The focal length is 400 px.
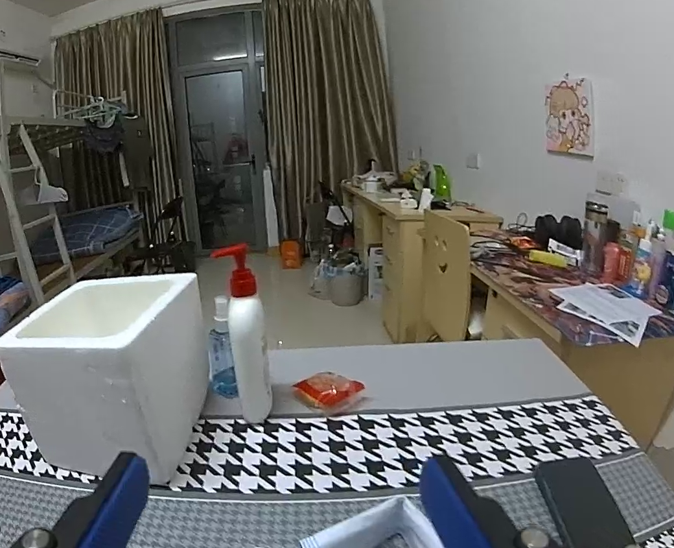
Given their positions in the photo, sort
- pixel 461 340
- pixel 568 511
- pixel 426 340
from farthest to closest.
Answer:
pixel 426 340, pixel 461 340, pixel 568 511

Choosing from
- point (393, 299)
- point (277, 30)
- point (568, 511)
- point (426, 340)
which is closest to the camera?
point (568, 511)

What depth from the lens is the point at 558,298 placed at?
0.820 m

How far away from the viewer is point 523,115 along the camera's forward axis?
1.598m

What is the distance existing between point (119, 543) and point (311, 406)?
0.395m

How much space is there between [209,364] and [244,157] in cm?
367.3

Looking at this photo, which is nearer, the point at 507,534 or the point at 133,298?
the point at 507,534

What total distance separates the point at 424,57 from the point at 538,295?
2521mm

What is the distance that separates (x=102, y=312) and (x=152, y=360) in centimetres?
17.6

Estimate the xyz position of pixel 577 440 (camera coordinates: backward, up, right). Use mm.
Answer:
(-383, -178, 296)

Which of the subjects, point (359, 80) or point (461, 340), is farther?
point (359, 80)

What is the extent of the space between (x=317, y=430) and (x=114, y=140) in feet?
9.817

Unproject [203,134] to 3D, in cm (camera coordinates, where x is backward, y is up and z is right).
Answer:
(-370.5, 145.9, -128.7)

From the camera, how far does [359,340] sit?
2.242 metres

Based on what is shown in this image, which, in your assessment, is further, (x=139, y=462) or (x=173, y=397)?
(x=173, y=397)

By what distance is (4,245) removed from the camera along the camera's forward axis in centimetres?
242.5

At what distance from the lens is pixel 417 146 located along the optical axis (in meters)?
3.144

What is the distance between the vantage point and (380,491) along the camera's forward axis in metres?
0.328

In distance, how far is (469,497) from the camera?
3.33 inches

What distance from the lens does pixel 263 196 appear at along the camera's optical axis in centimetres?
395.1

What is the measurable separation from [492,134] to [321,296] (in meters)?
1.620

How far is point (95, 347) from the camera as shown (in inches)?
10.57

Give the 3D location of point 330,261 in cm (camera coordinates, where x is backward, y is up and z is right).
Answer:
(-274.5, 8.9, -4.1)
